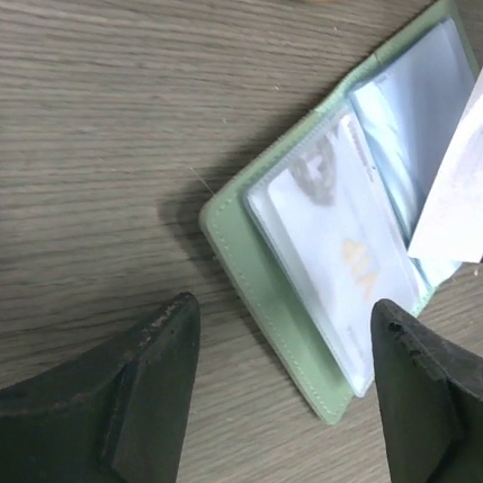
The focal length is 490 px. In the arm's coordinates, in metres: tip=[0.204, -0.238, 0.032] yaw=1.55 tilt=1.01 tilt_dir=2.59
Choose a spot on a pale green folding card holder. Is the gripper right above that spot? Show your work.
Pale green folding card holder: pixel (266, 293)
Spot straight below the gripper: (265, 306)
Gap right in the image ≈ 0.000 m
Gap up in the image ≈ 0.005 m
Image right, in the arm's axes = (cos(yaw), sin(yaw)) = (cos(1.55), sin(1.55)) = (0.021, 1.000)
Image up, in the arm's axes = (-sin(yaw), cos(yaw)) = (-1.000, 0.021)
Move = gap right × image right + gap up × image up = 0.000 × (0.021, 1.000) + 0.005 × (-1.000, 0.021) = (-0.005, 0.000) m
Goal = tip + move = (0.204, -0.238) + (-0.005, 0.000) = (0.199, -0.238) m
Distance to move = √((-0.005)² + 0.000²) = 0.005 m
Lined up (within 0.02 m)? 0.005 < 0.02, so yes
